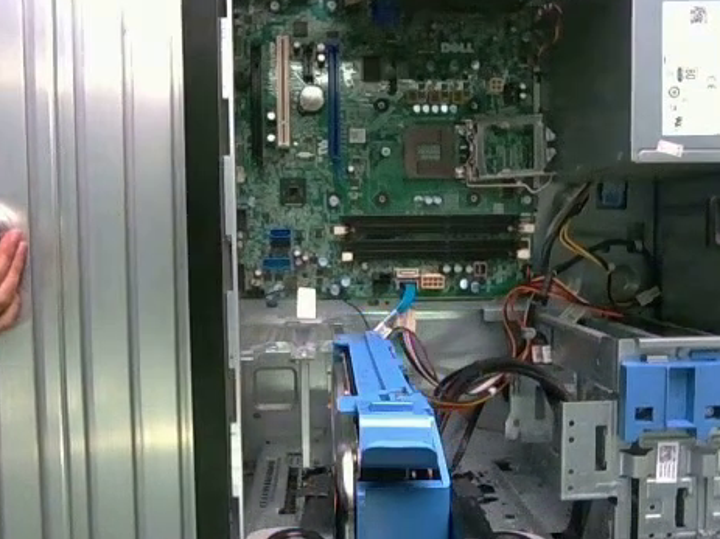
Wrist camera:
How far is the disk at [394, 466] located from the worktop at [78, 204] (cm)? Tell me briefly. The distance separating the disk at [394, 466] and the worktop at [78, 204] is roughly 44 cm.
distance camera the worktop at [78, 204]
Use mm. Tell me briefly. The range from the camera to the worktop at [78, 204] is 497 mm.
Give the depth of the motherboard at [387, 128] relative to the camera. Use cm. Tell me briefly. Along the camera's viewing axis, the motherboard at [387, 128] is 49 cm out.
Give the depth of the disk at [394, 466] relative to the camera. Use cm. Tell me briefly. Along the camera's viewing axis, the disk at [394, 466] is 14 cm out.
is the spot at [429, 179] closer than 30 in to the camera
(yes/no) yes
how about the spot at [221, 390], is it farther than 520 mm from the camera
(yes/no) no
